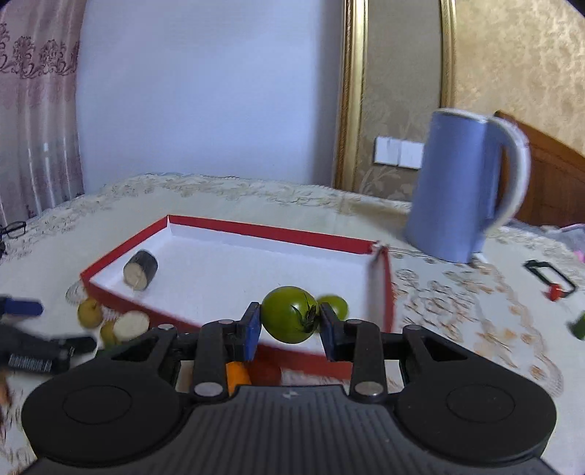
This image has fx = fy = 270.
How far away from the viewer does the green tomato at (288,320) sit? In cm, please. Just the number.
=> 12.8
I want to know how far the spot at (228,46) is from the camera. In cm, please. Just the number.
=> 79.7
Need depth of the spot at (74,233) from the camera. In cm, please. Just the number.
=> 39.1
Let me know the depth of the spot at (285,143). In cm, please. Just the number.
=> 94.0
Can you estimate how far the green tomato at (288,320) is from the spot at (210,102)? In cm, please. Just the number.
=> 99.6
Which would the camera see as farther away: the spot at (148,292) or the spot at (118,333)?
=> spot at (148,292)
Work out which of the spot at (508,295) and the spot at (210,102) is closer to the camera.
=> spot at (508,295)
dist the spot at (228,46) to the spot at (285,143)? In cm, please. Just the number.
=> 44.5
